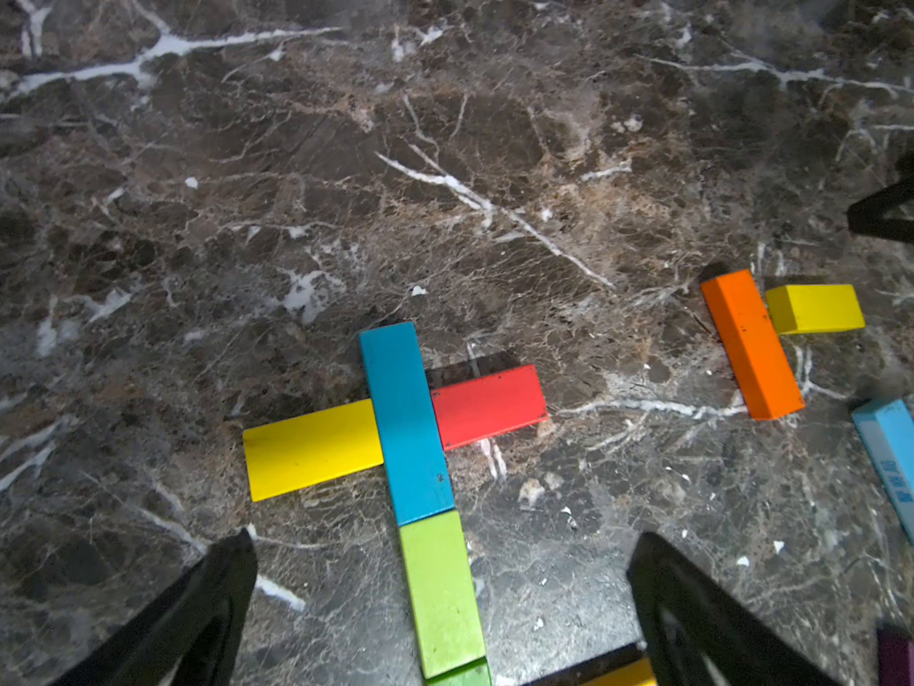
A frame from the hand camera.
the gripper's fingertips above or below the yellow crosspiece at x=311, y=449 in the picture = below
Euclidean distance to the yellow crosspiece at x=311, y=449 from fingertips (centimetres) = 10.2
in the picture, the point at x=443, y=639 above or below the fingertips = below
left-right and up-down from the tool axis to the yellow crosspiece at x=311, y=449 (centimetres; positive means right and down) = (-5.8, 3.8)
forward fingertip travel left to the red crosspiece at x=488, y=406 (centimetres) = 10.1
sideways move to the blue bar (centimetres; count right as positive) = -1.4
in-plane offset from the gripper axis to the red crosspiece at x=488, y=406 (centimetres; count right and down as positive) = (2.8, 3.5)
